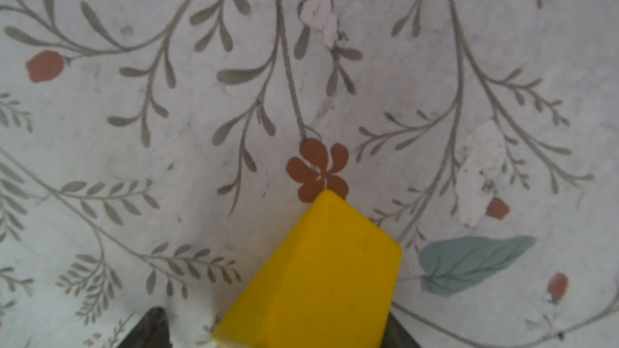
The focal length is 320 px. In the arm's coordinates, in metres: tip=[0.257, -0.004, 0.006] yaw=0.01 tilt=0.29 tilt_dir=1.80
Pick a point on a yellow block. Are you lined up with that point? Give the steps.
Yellow block: at (315, 305)
Going straight down, the gripper lands at: (269, 314)
Error right in the picture ~ 0.011 m
Error up in the picture ~ 0.018 m
Picture right, in the arm's axes = (cos(yaw), sin(yaw)) = (cos(0.01), sin(0.01)) = (1.000, 0.010)
Picture up, in the arm's axes = (-sin(yaw), cos(yaw)) = (-0.010, 1.000)
Move = error right * picture right + error up * picture up = 0.011 * (1.000, 0.010) + 0.018 * (-0.010, 1.000) = (0.011, 0.018) m
Goal = tip + move = (0.257, -0.004) + (0.011, 0.018) = (0.268, 0.014) m
Length of the move = sqrt(0.011**2 + 0.018**2) = 0.021 m
Lined up (within 0.02 m)? 0.021 >= 0.02, so no
